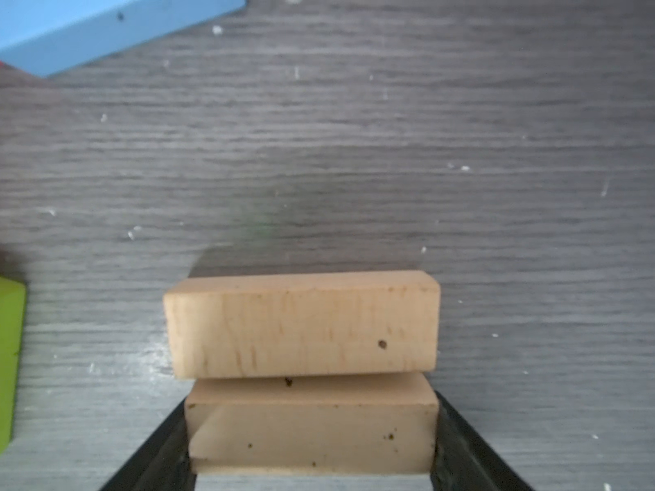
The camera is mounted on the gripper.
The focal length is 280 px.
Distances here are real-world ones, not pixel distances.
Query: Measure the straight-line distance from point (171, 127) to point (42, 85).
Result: 0.036 m or so.
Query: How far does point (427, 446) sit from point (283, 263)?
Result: Roughly 0.064 m.
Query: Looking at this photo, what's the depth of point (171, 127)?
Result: Maybe 0.077 m.
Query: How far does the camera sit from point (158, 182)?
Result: It's roughly 0.080 m from the lens.
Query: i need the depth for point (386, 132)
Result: 0.078 m, roughly.
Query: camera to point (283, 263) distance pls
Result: I'd say 0.086 m.
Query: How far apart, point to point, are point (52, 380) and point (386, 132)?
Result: Just about 0.136 m.
